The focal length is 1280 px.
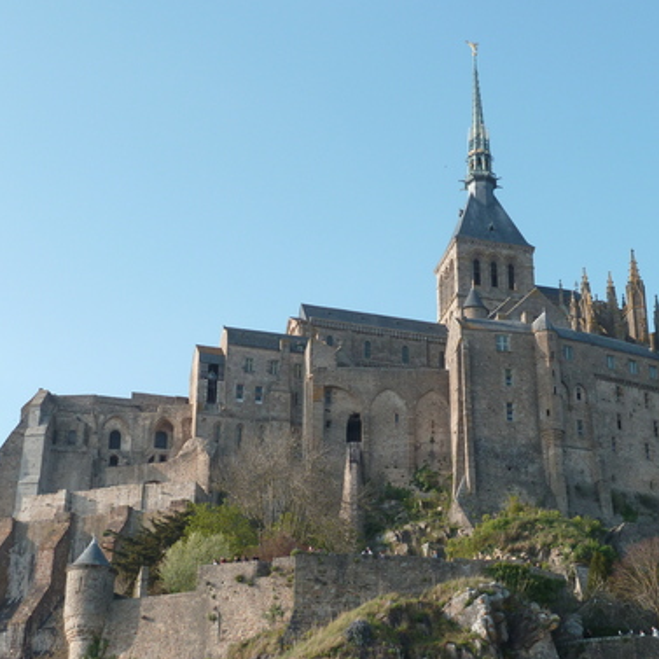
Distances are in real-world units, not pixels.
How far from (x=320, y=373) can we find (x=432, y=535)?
47.8 feet

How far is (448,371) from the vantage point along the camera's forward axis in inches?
2761

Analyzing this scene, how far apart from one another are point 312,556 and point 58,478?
33094mm

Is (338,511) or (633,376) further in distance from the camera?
(633,376)

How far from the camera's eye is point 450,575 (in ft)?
139

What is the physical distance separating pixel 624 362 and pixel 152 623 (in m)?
38.5

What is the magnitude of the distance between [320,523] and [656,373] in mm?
27002

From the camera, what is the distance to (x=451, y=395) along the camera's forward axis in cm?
6833

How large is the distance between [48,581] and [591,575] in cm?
2567

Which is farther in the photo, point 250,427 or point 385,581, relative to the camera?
point 250,427

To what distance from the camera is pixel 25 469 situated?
70430mm

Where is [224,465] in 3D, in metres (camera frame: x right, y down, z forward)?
(-5.41, 7.05, 66.35)

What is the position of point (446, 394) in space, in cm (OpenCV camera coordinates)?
(640, 353, 6966)

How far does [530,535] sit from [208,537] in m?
15.2

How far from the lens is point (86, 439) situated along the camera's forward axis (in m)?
73.1

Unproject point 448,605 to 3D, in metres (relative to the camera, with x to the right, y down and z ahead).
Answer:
(3.72, 8.67, 39.77)

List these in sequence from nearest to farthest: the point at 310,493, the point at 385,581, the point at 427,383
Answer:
the point at 385,581
the point at 310,493
the point at 427,383

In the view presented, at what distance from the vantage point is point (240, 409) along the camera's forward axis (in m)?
72.9

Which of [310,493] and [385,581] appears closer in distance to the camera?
[385,581]

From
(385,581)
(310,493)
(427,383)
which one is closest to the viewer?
(385,581)

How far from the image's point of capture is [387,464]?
222 feet

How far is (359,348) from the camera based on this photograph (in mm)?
79354

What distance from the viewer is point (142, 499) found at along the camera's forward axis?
213 ft
